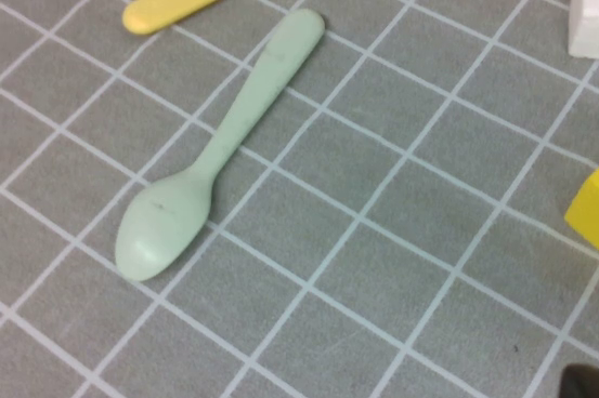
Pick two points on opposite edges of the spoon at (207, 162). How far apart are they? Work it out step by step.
Physical size ≈ 15.8 cm
Opposite edges: (120, 274), (321, 17)
Size in pixels = √((321 - 120)² + (274 - 17)²) = 326 px
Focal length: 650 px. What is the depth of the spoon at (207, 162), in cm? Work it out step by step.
Depth = focal length · physical size / size in pixels = 650 · 15.8 / 326 = 31.5 cm
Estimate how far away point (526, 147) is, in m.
0.303
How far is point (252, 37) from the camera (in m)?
0.335
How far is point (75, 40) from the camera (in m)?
0.339
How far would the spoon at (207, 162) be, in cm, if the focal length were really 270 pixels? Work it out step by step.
Depth = focal length · physical size / size in pixels = 270 · 15.8 / 326 = 13.1 cm
